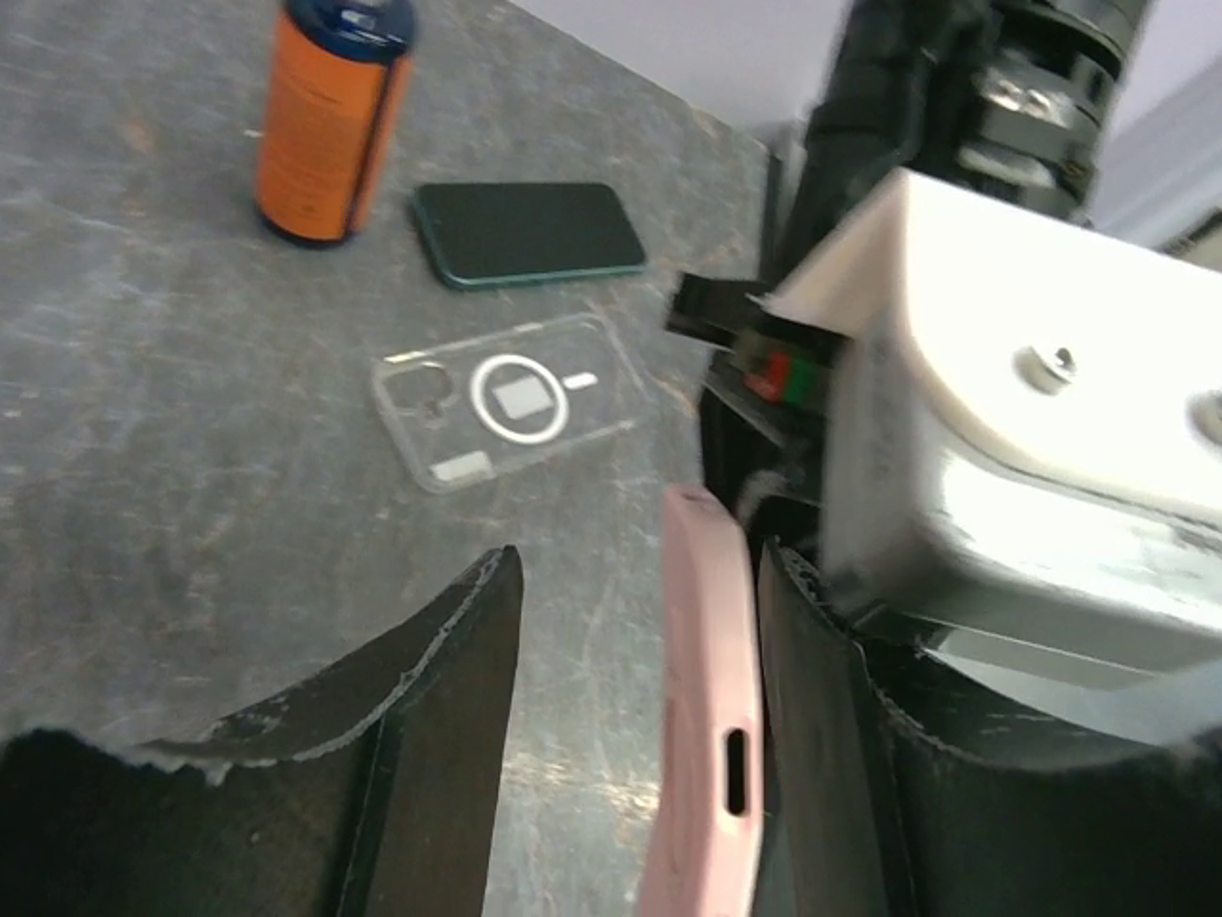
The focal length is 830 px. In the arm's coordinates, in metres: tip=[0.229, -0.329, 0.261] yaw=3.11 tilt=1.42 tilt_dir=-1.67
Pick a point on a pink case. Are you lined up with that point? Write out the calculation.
Pink case: pixel (709, 631)
Spot straight below the gripper: (641, 563)
Offset right in the picture: about 0.025 m
Offset up in the picture: about -0.003 m
Picture right, in the arm's axes = (cos(yaw), sin(yaw)) = (cos(3.11), sin(3.11)) = (-1.000, 0.032)
Picture up, in the arm's axes = (-sin(yaw), cos(yaw)) = (-0.032, -1.000)
Move = offset right * picture right + offset up * picture up = 0.025 * (-1.000, 0.032) + (-0.003) * (-0.032, -1.000) = (-0.025, 0.004) m
Goal = tip + move = (0.229, -0.329) + (-0.025, 0.004) = (0.204, -0.325) m
Length of the move = sqrt((-0.025)^2 + 0.004^2) = 0.025 m
Lined up (within 0.02 m)? 0.025 >= 0.02, so no
